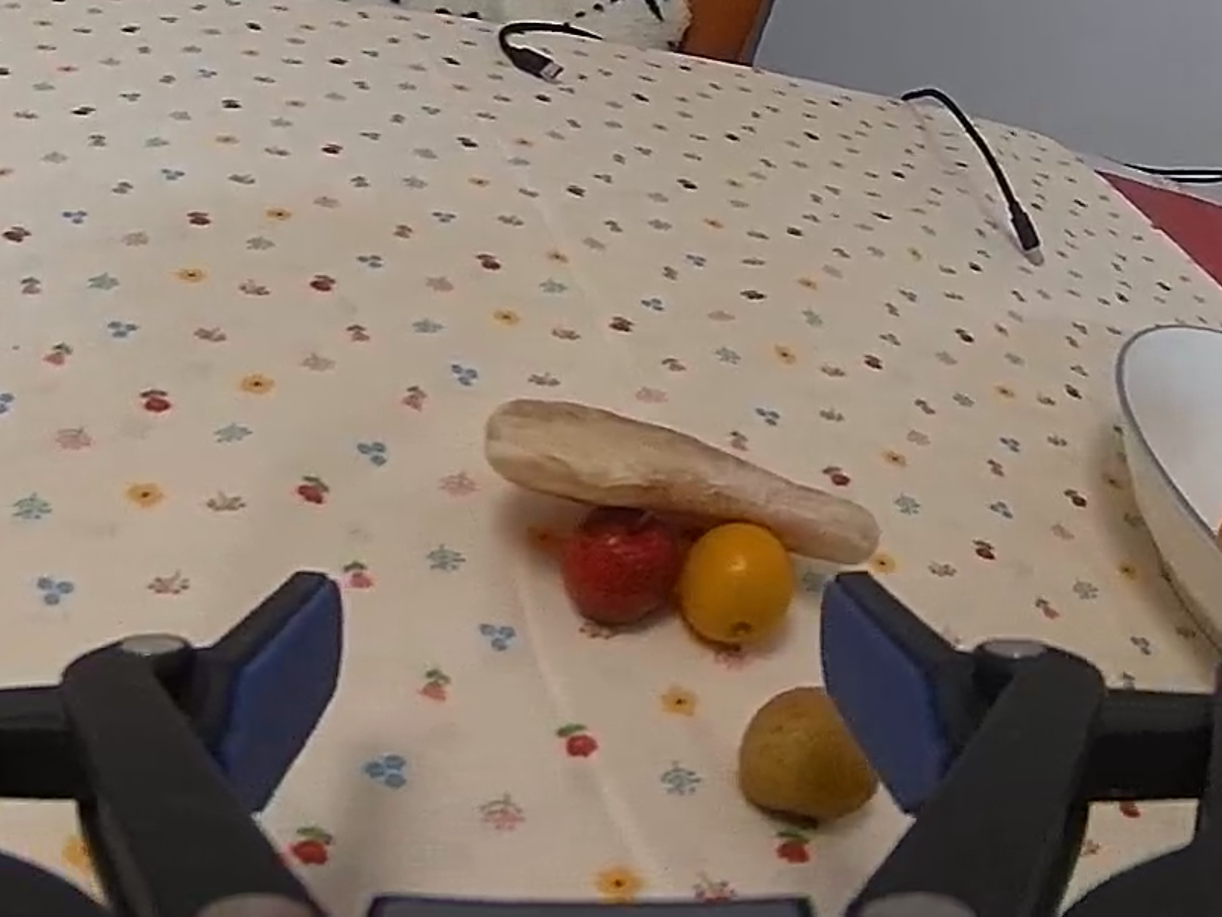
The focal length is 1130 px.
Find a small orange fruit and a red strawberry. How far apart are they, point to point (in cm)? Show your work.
Small orange fruit: pixel (734, 584), depth ≈ 22.9 cm
Red strawberry: pixel (613, 564), depth ≈ 22.9 cm
Offset across the image ≈ 2.6 cm
Depth offset = 22.9 − 22.9 = 0.0 cm
Total distance = √(offset across the image² + depth offset²) = √(2.6² + 0.0²) = 2.6 cm
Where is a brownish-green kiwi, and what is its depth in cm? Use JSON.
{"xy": [807, 755], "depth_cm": 19.4}
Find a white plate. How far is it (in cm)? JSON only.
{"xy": [1210, 405], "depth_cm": 36.4}
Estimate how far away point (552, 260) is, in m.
0.362
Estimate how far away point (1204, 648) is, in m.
0.280
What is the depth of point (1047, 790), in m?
0.075
